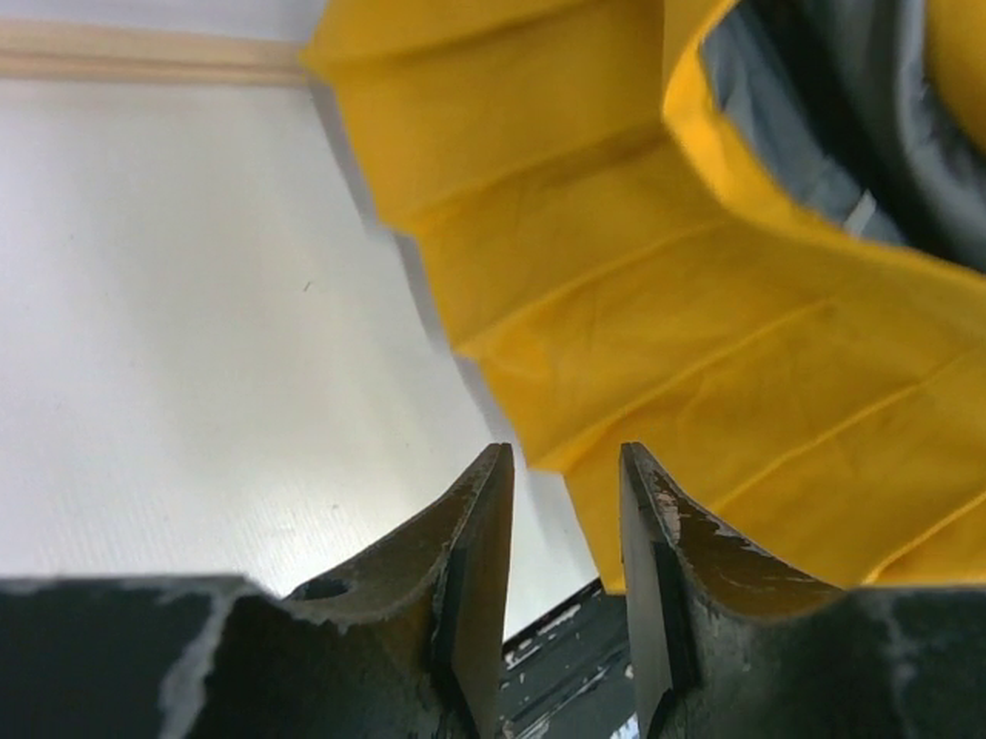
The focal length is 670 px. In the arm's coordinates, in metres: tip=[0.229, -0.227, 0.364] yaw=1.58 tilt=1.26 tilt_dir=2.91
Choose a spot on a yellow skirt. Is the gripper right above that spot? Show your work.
Yellow skirt: at (937, 422)
Spot straight below the gripper: (230, 535)
Error right in the picture ~ 0.206 m
Error up in the picture ~ 0.036 m
Picture right, in the arm's axes = (cos(yaw), sin(yaw)) = (cos(1.58), sin(1.58)) = (-0.009, 1.000)
Picture up, in the arm's axes = (-sin(yaw), cos(yaw)) = (-1.000, -0.009)
Move = error right * picture right + error up * picture up = 0.206 * (-0.009, 1.000) + 0.036 * (-1.000, -0.009) = (-0.038, 0.206) m
Target = tip + move = (0.229, -0.227) + (-0.038, 0.206) = (0.191, -0.021) m
Length of the move = sqrt((-0.038)**2 + 0.206**2) = 0.209 m
Lined up (within 0.02 m)? 0.209 >= 0.02, so no
